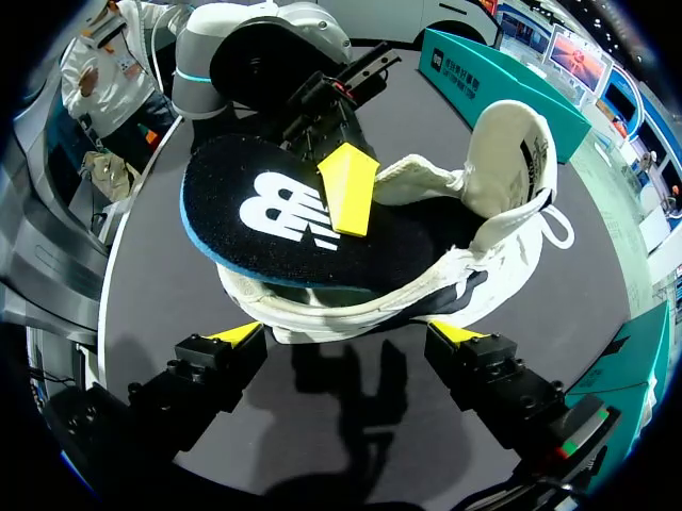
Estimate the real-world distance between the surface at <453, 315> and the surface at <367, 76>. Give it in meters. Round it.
0.19

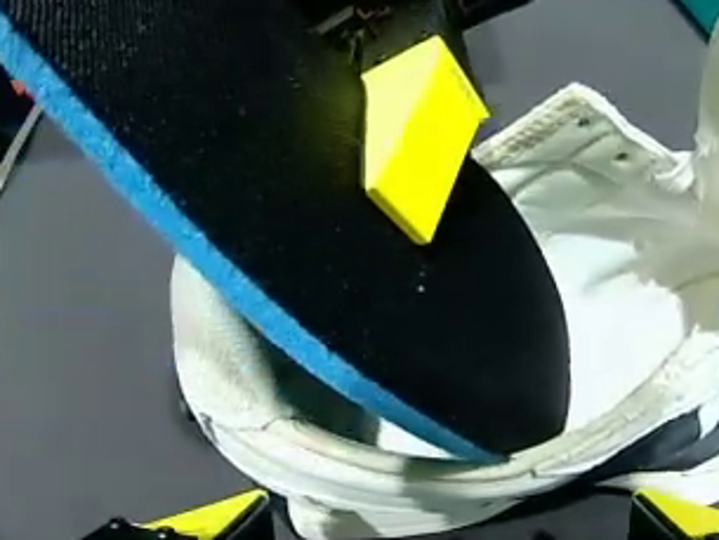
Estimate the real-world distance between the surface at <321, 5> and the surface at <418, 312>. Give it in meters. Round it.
0.12

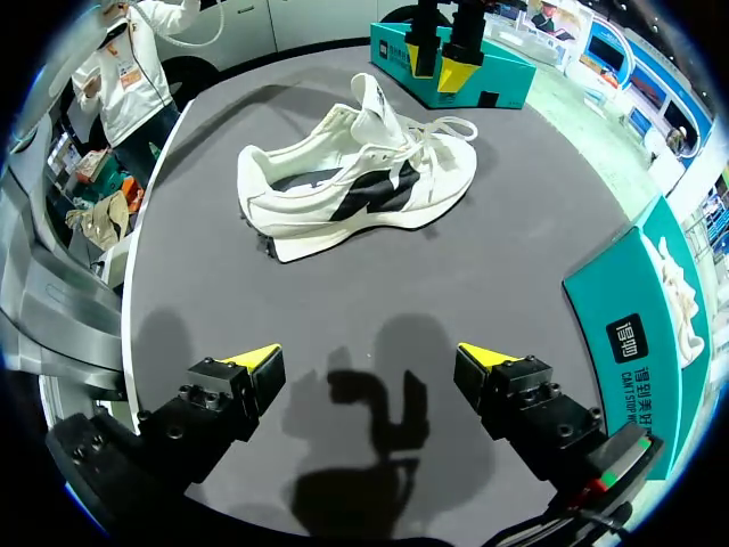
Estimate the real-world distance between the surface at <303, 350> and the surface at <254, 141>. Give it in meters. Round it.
0.38

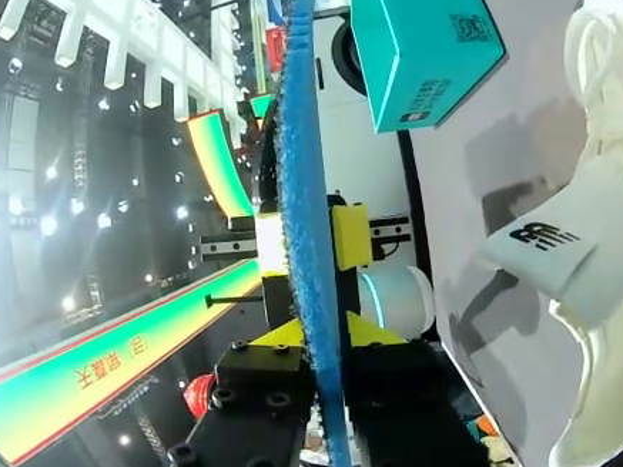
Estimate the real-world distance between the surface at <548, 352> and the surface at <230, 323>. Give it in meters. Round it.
6.91

